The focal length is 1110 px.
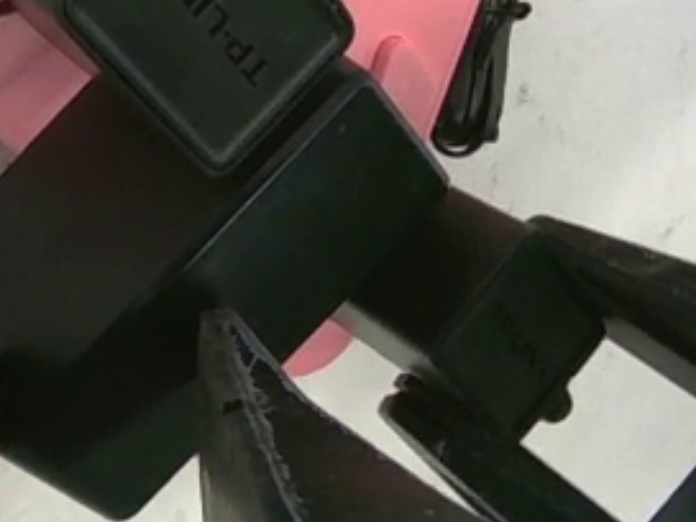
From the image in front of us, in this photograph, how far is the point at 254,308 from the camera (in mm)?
152

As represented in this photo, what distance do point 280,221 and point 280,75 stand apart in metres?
0.024

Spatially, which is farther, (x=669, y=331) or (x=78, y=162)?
(x=669, y=331)

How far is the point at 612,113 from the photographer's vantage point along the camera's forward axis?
34.6 cm

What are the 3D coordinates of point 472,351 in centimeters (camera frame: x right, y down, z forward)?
(1.7, 1.3, 17.2)

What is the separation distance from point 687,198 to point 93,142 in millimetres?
280

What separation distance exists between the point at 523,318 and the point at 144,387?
2.40 inches

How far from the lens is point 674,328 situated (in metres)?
0.177

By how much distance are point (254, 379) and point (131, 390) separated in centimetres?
3.9

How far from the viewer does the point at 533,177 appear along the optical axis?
32.5 centimetres

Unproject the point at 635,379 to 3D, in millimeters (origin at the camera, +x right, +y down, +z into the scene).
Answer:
(96, 40, 408)

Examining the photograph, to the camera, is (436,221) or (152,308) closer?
(152,308)

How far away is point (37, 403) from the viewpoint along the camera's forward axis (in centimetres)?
14.3

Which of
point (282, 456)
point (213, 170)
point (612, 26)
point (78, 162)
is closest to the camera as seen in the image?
point (282, 456)

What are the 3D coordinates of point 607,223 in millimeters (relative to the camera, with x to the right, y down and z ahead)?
(77, -12, 362)

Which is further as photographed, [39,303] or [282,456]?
[39,303]

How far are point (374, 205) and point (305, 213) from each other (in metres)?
0.012

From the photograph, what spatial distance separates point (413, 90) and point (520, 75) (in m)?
0.102

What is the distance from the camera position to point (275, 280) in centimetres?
15.2

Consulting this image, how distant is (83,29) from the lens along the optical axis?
11.5 cm

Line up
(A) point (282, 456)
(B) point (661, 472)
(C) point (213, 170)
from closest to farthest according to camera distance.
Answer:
(A) point (282, 456)
(C) point (213, 170)
(B) point (661, 472)

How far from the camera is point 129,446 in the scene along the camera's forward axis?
0.501ft

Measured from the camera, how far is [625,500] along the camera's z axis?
0.429 m
